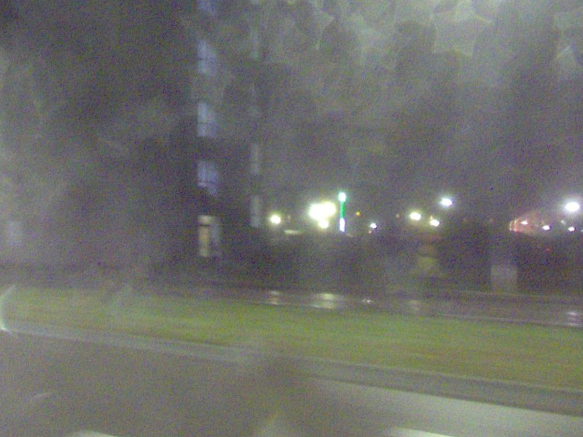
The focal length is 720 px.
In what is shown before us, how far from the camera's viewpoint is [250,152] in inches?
2114

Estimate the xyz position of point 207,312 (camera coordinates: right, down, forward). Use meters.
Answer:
(-1.44, 1.56, 12.16)

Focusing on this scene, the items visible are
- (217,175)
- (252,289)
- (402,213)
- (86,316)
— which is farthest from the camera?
(402,213)

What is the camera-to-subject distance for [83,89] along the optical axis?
135 ft

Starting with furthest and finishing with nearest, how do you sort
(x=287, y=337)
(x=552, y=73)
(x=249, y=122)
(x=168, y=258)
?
(x=249, y=122), (x=168, y=258), (x=552, y=73), (x=287, y=337)

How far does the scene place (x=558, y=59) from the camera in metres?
21.8

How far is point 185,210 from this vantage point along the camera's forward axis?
154ft

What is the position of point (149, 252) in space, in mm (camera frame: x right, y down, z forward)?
(-8828, 2045, 43867)

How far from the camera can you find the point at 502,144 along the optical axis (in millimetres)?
22281

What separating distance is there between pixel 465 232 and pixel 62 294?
4415 cm

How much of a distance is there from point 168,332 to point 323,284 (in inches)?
689

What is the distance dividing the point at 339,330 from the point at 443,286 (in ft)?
53.8

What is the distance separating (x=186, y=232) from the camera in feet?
154

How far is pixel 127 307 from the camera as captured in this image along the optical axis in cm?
1242

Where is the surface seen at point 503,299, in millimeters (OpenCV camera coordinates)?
(5512, 2109, 20624)

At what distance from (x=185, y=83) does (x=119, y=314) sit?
37.6 m

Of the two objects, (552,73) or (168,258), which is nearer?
(552,73)

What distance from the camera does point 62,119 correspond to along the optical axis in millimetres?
42226

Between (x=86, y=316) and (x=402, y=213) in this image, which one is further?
(x=402, y=213)

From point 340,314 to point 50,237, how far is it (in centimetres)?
3436

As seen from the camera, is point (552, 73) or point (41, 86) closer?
point (552, 73)

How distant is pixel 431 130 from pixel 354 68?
3.12 meters

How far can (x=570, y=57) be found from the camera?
71.3 ft
